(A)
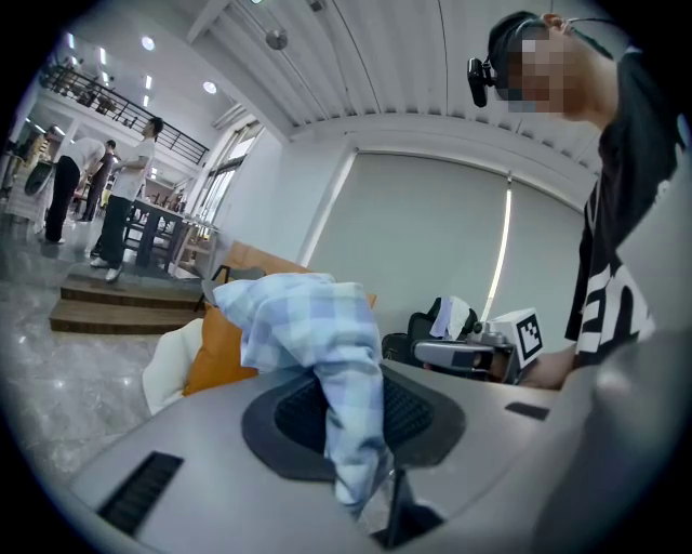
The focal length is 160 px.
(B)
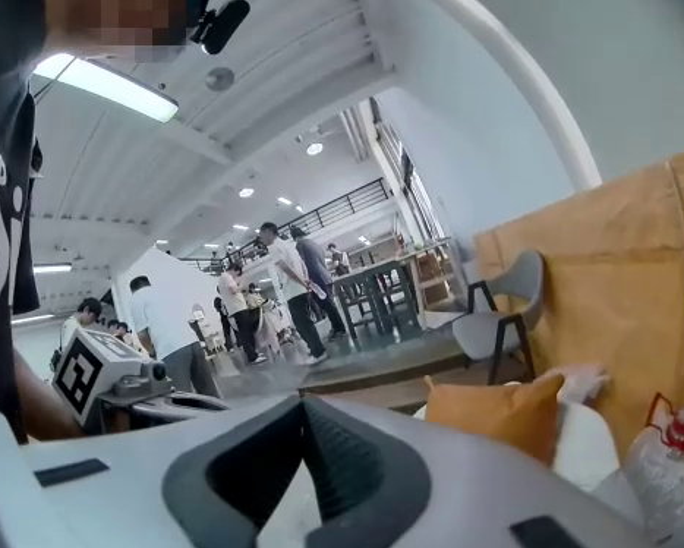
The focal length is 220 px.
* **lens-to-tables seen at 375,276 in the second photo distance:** 8.4 ft.
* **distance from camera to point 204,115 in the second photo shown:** 5.2 ft.
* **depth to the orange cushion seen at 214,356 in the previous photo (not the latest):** 2.1 ft.
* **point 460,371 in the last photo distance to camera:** 5.0 ft.
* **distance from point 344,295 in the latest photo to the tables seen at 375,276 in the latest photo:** 1.4 ft.
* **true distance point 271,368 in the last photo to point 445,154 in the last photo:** 9.7 ft.
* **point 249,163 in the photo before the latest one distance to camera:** 7.8 ft.
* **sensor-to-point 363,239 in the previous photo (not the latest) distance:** 5.2 ft.
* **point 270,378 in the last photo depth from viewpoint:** 7.7 ft.
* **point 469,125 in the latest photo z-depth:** 4.1 ft.
